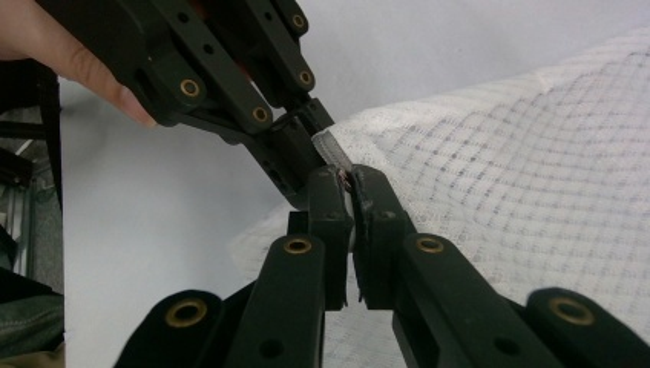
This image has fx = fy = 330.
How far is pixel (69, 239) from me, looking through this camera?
approximately 19.4 centimeters

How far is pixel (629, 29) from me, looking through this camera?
approximately 16.9 centimeters

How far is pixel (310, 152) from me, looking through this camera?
approximately 11.8 centimeters

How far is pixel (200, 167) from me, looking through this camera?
approximately 19.4 centimeters

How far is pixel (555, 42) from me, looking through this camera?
approximately 17.6 centimeters

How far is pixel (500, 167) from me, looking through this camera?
approximately 15.0 centimeters

